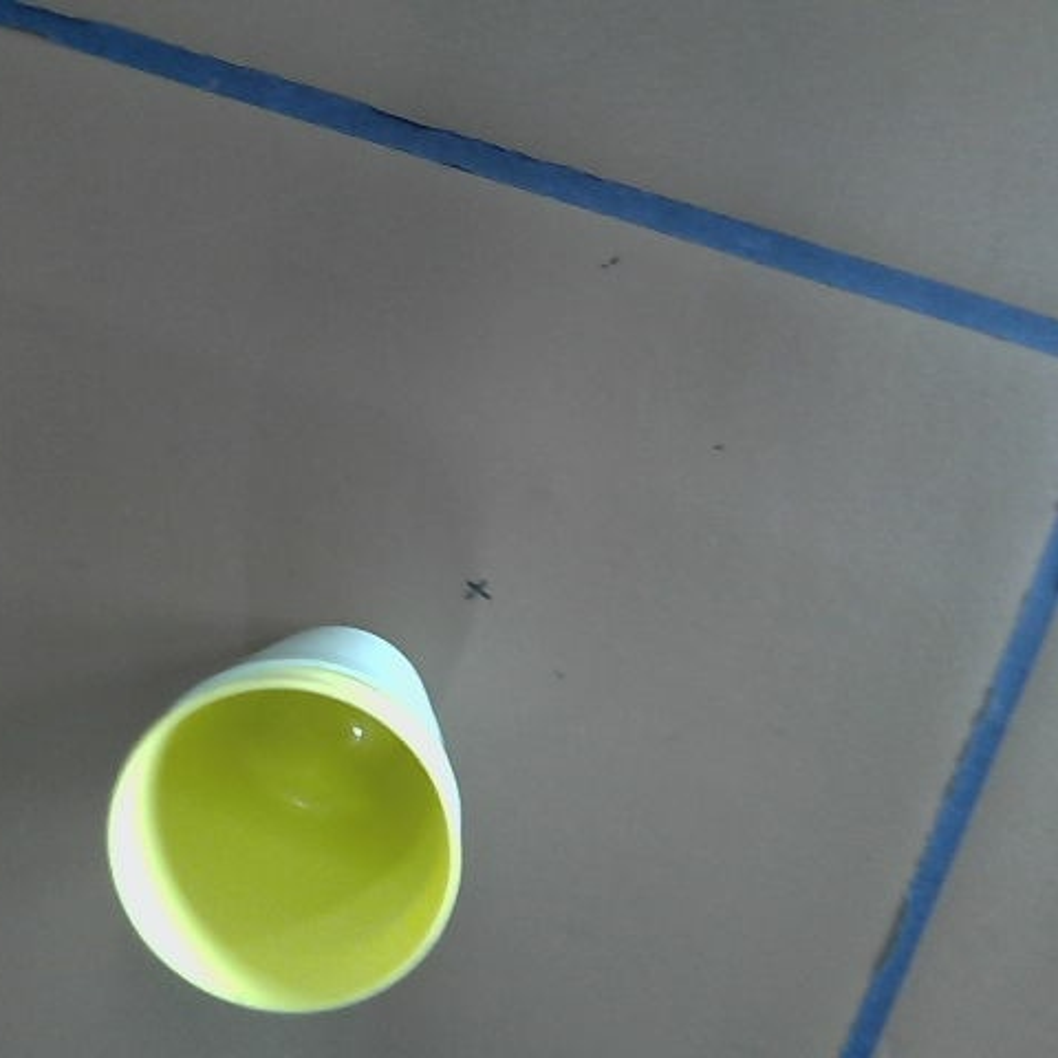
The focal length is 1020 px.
Q1. How much distance separates the camera from the green cup? Tell me briefly.
A1. About 30.8 cm from the camera.

Q2. Quick check: width of the green cup? Tell me briefly.
A2. Probably around 8.2 cm.

